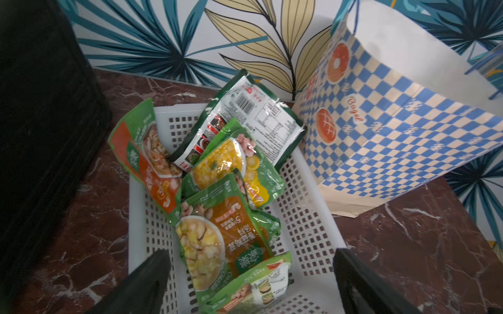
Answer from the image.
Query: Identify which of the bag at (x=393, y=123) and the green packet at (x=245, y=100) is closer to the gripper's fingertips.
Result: bag
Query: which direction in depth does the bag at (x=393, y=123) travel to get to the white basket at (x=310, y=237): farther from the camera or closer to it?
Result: farther
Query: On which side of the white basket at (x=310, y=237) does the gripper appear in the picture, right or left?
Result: left
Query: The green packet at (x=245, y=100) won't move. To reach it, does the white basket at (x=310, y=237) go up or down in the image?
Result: up
